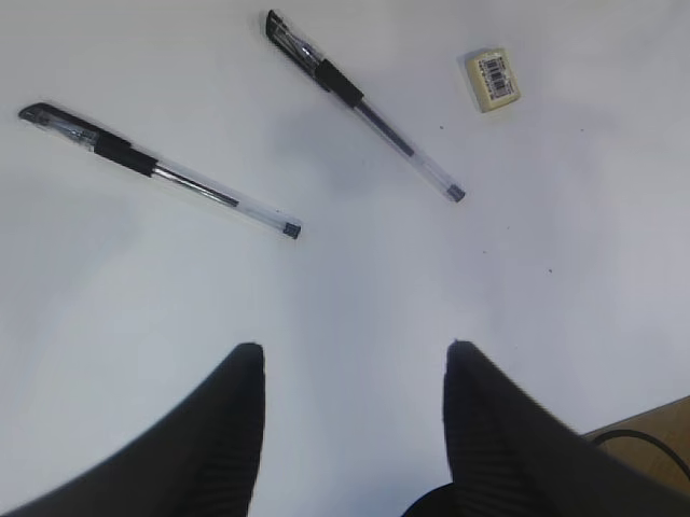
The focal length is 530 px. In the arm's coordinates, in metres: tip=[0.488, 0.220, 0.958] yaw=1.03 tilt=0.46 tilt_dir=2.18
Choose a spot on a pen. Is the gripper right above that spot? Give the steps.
Pen: pixel (44, 115)
Going straight down, the gripper lands at: (286, 312)
Gap right in the picture ≈ -0.124 m
Gap up in the picture ≈ 0.099 m
Picture right, in the arm's axes = (cos(yaw), sin(yaw)) = (cos(1.03), sin(1.03)) = (0.515, 0.857)
Picture up, in the arm's axes = (-sin(yaw), cos(yaw)) = (-0.857, 0.515)
Move = gap right × picture right + gap up × picture up = -0.124 × (0.515, 0.857) + 0.099 × (-0.857, 0.515) = (-0.149, -0.055) m
Goal = tip + move = (0.488, 0.220) + (-0.149, -0.055) = (0.339, 0.165) m
Distance to move = √((-0.149)² + (-0.055)²) = 0.159 m
Lined up (within 0.02 m)? 0.159 ≥ 0.02, so no
